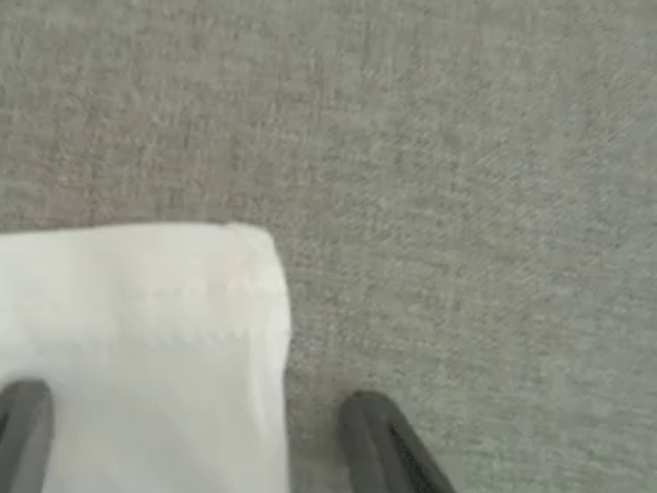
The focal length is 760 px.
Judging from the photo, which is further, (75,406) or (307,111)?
(307,111)

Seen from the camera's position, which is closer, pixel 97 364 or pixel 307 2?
pixel 97 364

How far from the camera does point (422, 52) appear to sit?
13.2 centimetres

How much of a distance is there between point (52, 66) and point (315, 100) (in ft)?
0.134

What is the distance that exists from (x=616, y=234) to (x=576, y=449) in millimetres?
35

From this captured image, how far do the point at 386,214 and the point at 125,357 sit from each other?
0.151ft

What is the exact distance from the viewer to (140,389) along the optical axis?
0.315ft

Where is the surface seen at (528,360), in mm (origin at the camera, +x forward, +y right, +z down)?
(119, 29, 17)

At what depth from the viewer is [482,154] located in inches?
5.04

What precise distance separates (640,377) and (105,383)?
0.080 m

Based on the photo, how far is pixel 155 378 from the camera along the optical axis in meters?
0.097

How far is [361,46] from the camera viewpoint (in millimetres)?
129

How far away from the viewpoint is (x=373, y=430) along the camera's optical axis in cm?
9.4

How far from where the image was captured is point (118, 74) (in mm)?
112

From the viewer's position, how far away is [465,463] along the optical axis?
11.0 cm

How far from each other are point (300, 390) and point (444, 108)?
0.173 ft

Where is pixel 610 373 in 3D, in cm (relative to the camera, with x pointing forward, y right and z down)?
(12.2, 4.1, 1.9)

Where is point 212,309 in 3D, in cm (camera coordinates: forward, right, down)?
(10.0, -1.5, 0.8)

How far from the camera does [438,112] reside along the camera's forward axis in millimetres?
129

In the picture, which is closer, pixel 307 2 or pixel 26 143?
pixel 26 143

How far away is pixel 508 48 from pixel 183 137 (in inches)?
2.25
